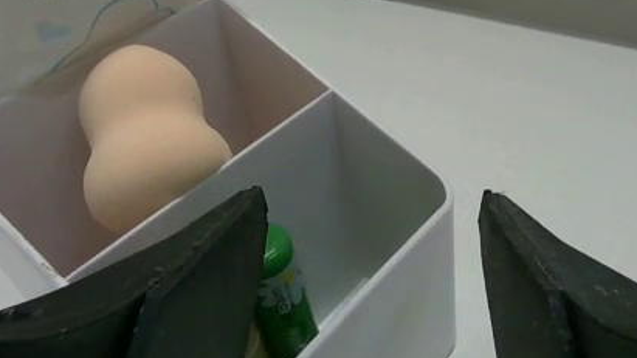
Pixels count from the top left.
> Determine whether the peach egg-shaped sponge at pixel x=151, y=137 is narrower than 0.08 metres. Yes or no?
yes
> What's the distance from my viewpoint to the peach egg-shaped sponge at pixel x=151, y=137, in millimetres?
158 millimetres
